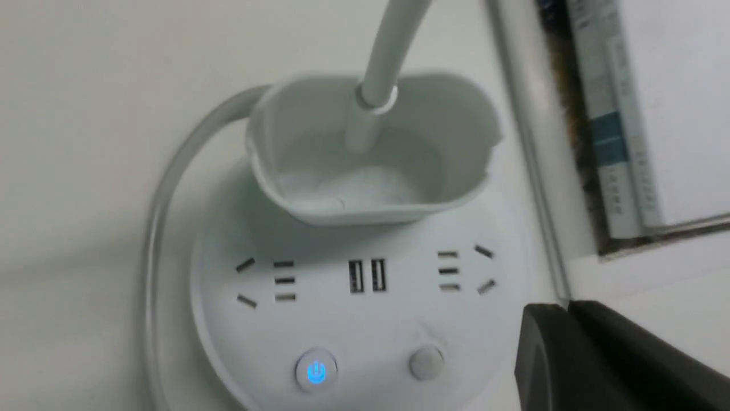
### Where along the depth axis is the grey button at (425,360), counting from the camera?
The camera is 19.9 centimeters from the grey button at (425,360).

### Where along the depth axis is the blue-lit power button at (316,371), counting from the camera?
The camera is 19.5 centimeters from the blue-lit power button at (316,371).

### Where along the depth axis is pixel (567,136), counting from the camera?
The camera is 24.0 centimeters from pixel (567,136).

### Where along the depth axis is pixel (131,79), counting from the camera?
The camera is 22.7 centimeters from pixel (131,79).

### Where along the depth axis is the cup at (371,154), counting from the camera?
The camera is 19.7 centimeters from the cup at (371,154).

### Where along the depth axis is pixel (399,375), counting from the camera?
The camera is 19.9 centimeters from pixel (399,375).

